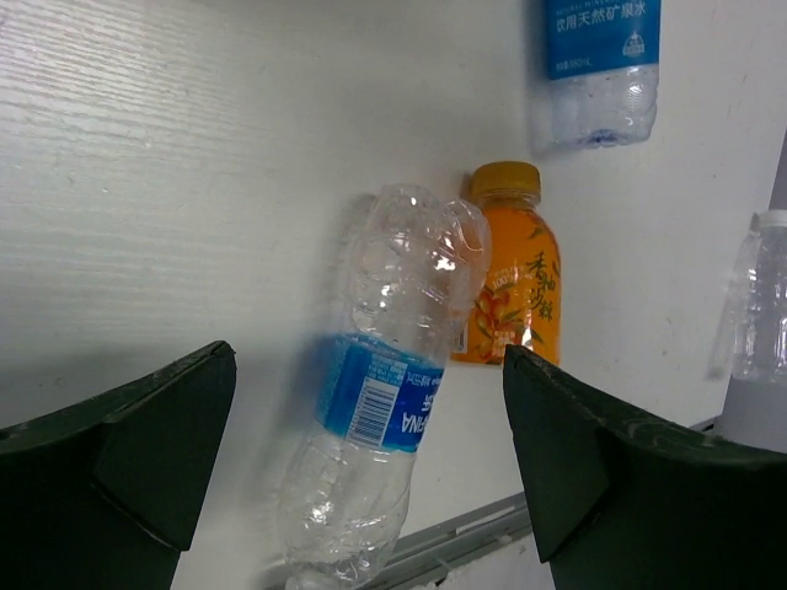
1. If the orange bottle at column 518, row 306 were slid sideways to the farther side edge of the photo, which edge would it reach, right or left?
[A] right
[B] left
B
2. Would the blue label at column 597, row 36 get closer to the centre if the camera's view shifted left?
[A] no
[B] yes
A
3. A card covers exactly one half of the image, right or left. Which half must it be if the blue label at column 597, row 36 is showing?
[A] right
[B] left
B
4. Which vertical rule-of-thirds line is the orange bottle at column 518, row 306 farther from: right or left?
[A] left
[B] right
A
